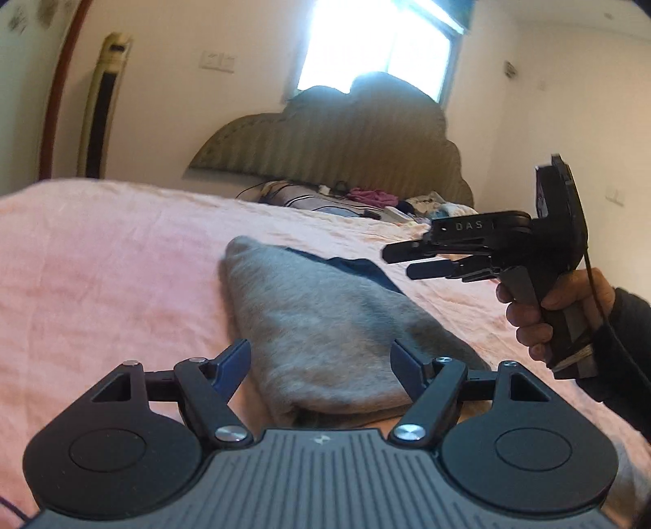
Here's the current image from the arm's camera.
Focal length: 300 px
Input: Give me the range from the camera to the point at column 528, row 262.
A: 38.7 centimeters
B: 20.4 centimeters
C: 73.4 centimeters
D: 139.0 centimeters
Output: B
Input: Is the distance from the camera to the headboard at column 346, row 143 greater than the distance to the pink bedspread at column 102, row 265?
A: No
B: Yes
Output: B
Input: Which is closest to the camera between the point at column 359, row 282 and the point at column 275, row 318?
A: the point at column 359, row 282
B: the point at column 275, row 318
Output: B
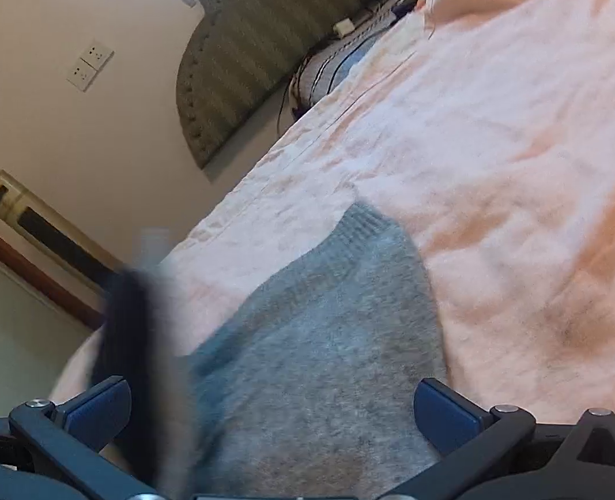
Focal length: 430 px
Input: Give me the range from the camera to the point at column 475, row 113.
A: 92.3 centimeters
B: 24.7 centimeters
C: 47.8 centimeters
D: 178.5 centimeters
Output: B
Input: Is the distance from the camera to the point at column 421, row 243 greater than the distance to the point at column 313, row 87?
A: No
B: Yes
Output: A
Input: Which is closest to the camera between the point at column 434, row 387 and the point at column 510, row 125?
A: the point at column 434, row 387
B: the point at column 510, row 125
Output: A
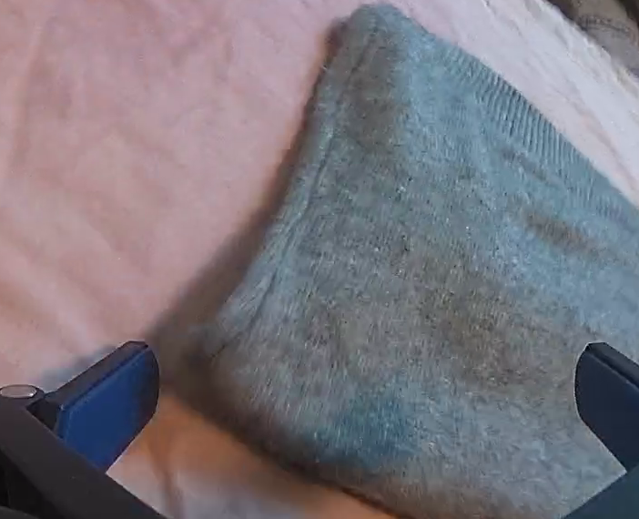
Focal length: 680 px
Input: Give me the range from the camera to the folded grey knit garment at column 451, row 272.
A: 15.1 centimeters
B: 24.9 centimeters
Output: B
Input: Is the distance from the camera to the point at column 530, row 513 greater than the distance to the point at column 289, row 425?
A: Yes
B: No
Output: A
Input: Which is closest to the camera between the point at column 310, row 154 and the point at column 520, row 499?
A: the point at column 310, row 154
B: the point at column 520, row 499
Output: B
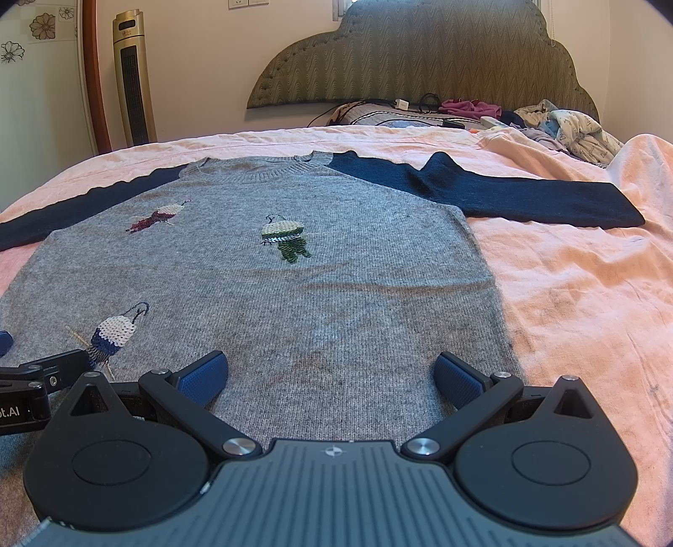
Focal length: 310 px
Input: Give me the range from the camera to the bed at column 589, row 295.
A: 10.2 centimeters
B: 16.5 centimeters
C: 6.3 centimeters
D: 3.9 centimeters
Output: B
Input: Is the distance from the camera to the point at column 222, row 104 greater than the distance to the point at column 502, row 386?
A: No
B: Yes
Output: B
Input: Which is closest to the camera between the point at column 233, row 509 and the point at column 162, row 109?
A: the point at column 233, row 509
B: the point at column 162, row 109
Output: A
